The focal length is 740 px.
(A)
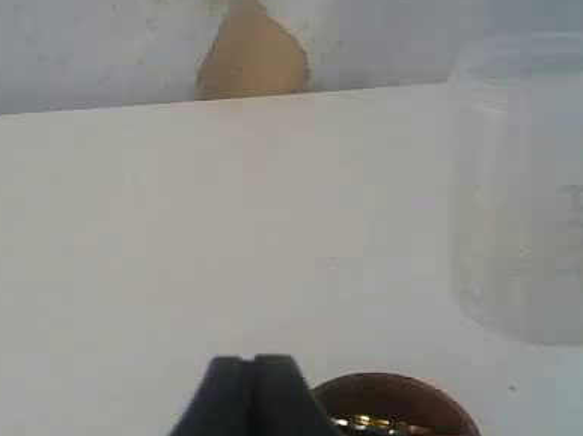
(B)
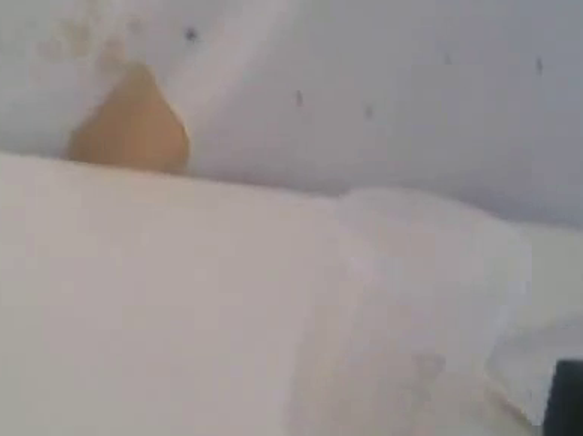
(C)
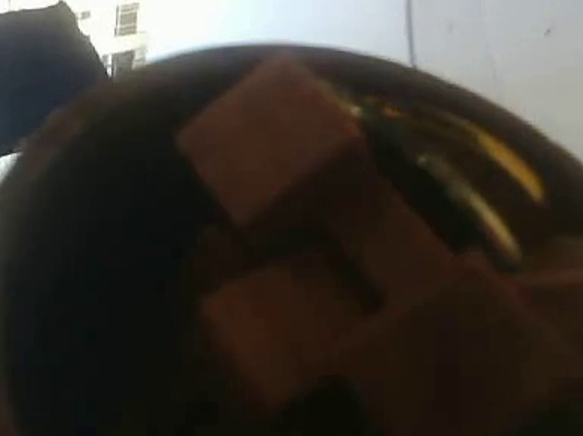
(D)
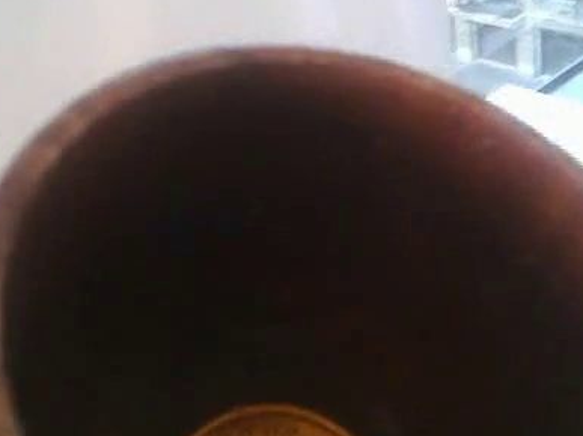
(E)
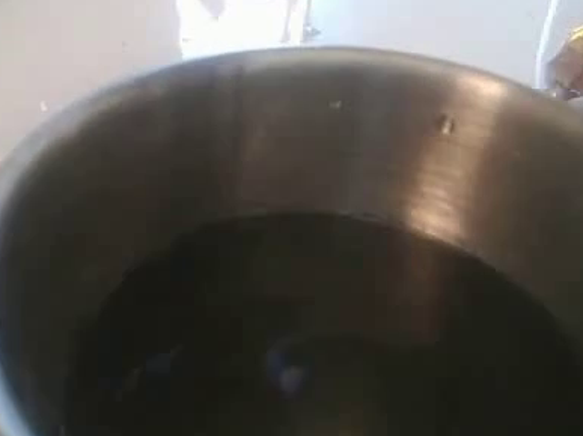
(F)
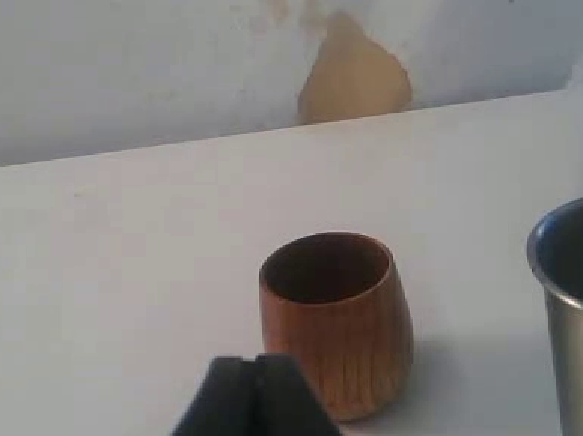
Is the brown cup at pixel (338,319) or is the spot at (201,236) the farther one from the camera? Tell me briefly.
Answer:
It's the spot at (201,236).
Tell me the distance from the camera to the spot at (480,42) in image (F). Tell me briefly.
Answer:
I'd estimate 0.681 m.
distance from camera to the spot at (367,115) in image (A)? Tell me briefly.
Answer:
Around 0.673 m.
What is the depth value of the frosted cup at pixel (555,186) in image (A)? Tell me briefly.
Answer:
I'd say 0.357 m.
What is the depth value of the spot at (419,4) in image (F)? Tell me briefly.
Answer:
I'd say 0.668 m.
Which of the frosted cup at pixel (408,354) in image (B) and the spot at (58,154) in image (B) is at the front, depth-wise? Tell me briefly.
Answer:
The frosted cup at pixel (408,354) in image (B), it seems.
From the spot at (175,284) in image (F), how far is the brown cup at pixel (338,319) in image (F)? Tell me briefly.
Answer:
Around 0.199 m, point to point.
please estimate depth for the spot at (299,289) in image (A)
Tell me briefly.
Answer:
I'd say 0.447 m.
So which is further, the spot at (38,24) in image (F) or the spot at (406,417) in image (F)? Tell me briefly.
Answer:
The spot at (38,24) in image (F).
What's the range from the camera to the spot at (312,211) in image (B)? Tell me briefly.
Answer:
The spot at (312,211) in image (B) sits about 0.702 m away.
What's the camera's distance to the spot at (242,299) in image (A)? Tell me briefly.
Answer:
That's 0.440 m.
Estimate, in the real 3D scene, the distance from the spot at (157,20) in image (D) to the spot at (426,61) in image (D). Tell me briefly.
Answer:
It comes to 0.301 m.
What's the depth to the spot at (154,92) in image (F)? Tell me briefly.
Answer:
Somewhere near 0.725 m.
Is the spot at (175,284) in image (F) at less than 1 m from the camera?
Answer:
Yes
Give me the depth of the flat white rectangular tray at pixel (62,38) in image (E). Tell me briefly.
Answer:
It's about 0.364 m away.
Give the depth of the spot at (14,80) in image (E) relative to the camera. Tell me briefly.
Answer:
0.329 m from the camera.
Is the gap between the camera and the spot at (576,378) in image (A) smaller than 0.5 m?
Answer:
Yes
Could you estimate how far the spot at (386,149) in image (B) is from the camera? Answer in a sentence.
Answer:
The camera is 0.728 m from the spot at (386,149) in image (B).
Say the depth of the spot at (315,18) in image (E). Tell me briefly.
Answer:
Around 0.410 m.
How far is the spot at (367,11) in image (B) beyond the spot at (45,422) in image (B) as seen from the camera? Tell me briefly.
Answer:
The spot at (367,11) in image (B) is farther by 0.285 m.
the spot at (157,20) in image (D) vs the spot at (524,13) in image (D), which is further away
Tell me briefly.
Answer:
The spot at (524,13) in image (D), it's more distant.
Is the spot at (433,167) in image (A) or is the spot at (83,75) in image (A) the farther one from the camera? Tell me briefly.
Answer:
That would be the spot at (83,75) in image (A).
